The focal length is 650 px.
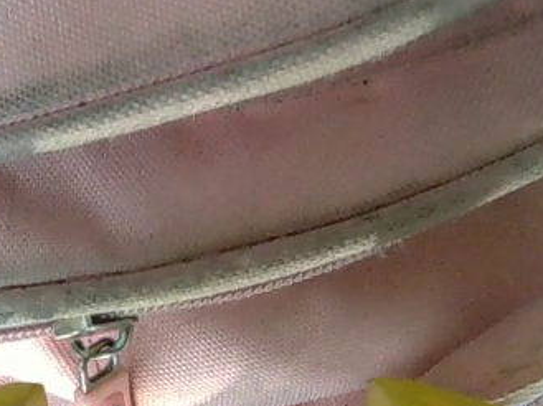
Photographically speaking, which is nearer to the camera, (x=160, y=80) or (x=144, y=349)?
(x=160, y=80)

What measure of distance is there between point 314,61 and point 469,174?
2.8 centimetres

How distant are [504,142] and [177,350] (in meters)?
0.06

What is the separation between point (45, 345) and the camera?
0.10 meters

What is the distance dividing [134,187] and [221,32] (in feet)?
0.08

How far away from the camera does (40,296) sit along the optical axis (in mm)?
90

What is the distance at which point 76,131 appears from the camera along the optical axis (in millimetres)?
87

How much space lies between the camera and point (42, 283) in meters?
0.09

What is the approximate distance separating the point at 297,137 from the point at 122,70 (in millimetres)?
26

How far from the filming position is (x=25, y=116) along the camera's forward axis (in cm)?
8.7

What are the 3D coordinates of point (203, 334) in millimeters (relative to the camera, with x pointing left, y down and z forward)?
(11, 21, 108)

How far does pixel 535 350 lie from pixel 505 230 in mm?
20

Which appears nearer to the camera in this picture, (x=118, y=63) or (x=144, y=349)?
(x=118, y=63)

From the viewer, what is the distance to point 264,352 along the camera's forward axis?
0.362 feet

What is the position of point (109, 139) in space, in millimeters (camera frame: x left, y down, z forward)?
(23, -9, 91)

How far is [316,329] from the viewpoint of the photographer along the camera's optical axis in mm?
111

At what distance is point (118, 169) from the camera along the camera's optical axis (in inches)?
3.62

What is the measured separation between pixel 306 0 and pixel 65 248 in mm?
48

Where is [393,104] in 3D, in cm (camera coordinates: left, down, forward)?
(-1.7, -1.4, 9.6)

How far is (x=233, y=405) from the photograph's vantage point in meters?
0.12
